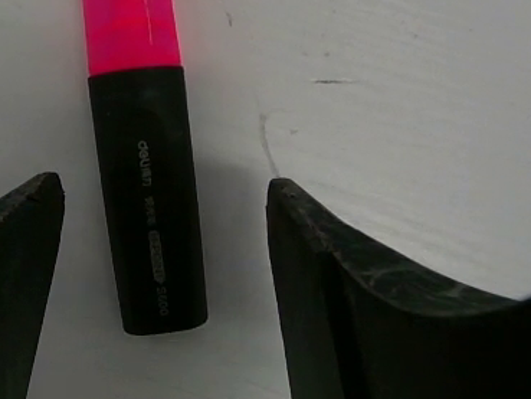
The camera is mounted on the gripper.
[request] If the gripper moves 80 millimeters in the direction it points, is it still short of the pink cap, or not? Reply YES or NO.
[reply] NO
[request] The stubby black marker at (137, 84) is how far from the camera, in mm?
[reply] 154 millimeters
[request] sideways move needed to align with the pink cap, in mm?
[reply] 9 millimeters to the left
